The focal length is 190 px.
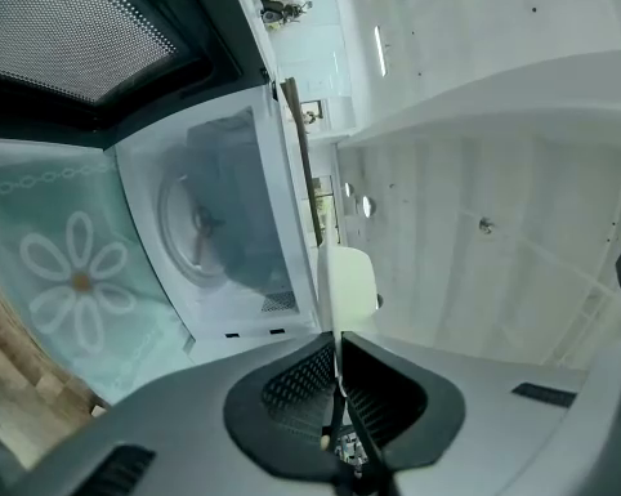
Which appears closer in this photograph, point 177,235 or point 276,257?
point 177,235

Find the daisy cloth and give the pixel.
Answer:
[71, 277]

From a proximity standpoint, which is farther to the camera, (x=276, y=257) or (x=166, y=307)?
(x=276, y=257)

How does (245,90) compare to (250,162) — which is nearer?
(245,90)

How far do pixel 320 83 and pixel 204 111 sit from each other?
15.412 feet

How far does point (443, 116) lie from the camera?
45.47 inches

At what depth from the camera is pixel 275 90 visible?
0.558 feet

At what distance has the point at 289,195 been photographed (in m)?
0.22

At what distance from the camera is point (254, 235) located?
0.51 m

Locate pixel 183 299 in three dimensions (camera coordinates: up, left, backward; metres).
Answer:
(-0.083, 0.204, -0.283)

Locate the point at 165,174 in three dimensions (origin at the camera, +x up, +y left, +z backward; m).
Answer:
(0.112, 0.229, -0.260)

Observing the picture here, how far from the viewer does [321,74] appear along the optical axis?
3.29 metres

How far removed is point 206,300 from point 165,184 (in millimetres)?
208

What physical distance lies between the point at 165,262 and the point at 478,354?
422.5cm

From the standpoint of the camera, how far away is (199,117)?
0.18 m

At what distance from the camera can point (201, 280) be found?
33.0 centimetres

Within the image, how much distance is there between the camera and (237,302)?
34.0 cm

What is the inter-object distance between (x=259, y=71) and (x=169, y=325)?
1.232 ft
